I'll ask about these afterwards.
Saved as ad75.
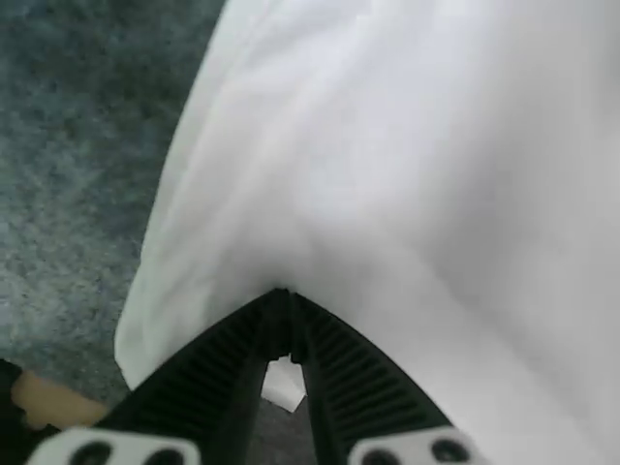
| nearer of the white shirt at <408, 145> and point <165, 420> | point <165, 420> |
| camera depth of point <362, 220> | 12 cm |
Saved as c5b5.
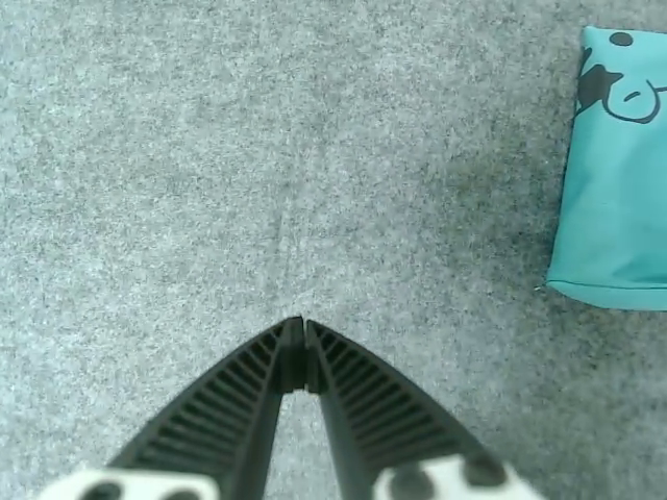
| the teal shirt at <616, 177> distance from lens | 23 cm |
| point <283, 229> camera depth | 27 cm |
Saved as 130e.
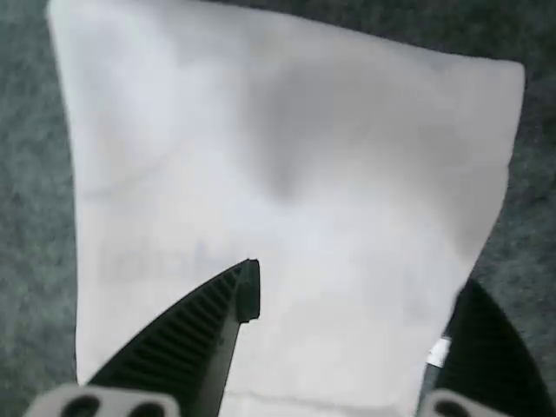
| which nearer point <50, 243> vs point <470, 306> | point <470, 306> |
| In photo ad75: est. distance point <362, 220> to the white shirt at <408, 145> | 2 cm |
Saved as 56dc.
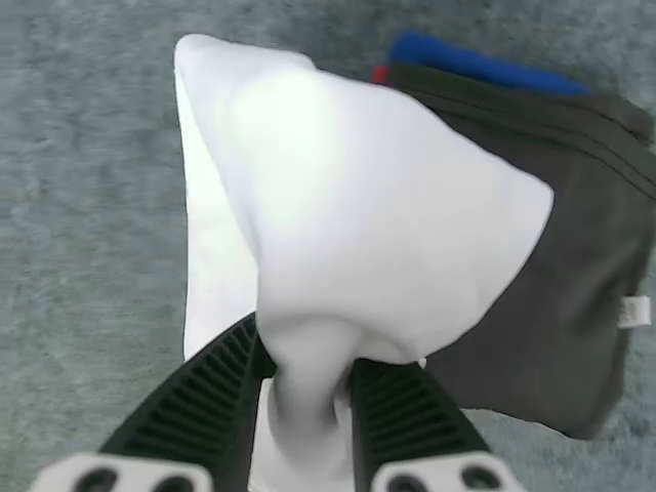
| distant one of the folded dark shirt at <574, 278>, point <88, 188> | point <88, 188> |
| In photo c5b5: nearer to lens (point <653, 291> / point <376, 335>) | point <653, 291> |
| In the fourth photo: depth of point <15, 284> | 27 cm |
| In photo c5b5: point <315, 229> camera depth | 27 cm |
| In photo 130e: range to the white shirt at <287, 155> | 16 cm |
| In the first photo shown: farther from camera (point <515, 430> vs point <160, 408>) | point <515, 430> |
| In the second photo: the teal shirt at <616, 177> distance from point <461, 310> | 10 cm |
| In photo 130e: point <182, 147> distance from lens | 16 cm |
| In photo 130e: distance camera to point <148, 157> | 16 cm |
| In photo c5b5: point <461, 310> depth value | 26 cm |
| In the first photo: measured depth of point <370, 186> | 12 cm |
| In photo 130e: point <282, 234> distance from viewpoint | 17 cm |
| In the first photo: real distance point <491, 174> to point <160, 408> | 9 cm |
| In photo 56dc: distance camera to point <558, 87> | 23 cm |
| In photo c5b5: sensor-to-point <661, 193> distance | 23 cm |
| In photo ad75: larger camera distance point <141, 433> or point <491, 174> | point <491, 174> |
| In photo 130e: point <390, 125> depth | 15 cm |
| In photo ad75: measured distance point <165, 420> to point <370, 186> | 7 cm |
